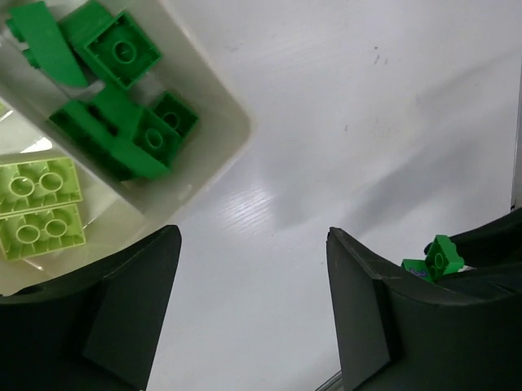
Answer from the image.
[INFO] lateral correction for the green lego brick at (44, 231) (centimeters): left: 14.1
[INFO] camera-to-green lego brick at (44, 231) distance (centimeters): 21.5
